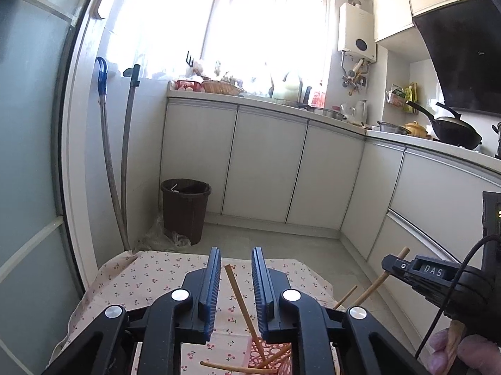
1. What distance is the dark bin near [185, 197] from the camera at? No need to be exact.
96 centimeters.
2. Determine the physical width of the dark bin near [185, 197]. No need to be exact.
21 centimeters.
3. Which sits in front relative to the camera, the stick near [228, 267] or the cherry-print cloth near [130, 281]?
The stick.
